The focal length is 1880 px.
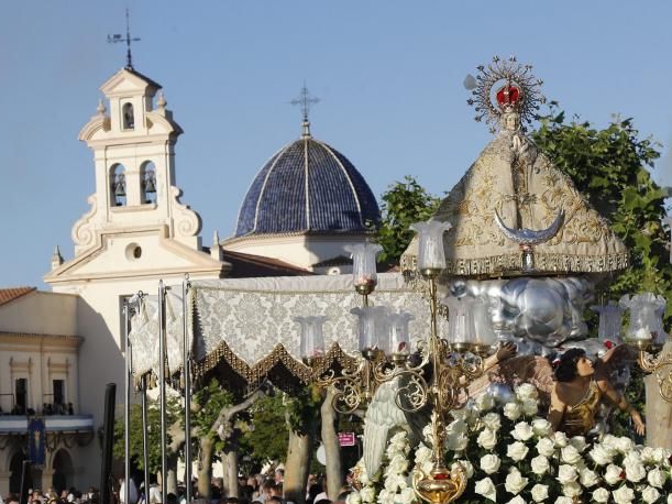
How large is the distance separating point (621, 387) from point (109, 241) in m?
68.7

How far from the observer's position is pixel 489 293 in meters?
12.9

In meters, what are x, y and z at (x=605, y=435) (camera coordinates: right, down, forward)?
(1.59, 1.08, 11.00)

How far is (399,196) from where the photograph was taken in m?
33.0

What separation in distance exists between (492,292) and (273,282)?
7425 mm

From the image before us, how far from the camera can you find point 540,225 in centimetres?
1317

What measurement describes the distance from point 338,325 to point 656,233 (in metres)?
3.37

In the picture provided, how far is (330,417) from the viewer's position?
3142 cm

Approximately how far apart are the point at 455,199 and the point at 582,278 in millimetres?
1055

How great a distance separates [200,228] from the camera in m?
79.7

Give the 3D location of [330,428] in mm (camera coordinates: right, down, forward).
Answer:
(-92, 2927, 31165)

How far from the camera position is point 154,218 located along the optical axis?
79.1 meters

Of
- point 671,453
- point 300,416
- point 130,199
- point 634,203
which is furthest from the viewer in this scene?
point 130,199

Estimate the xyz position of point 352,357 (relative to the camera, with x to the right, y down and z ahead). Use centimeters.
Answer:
(15, 97, 1742)

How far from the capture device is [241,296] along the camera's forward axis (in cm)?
1914

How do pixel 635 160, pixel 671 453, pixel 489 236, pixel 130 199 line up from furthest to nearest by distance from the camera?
pixel 130 199
pixel 635 160
pixel 489 236
pixel 671 453

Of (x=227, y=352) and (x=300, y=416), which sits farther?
(x=300, y=416)

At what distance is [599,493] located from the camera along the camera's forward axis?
1020cm

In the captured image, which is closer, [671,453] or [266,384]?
[671,453]

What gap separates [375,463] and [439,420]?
15.7ft

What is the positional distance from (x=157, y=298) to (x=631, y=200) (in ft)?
15.7

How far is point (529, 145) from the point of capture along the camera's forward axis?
1336 centimetres

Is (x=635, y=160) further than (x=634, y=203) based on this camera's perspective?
Yes
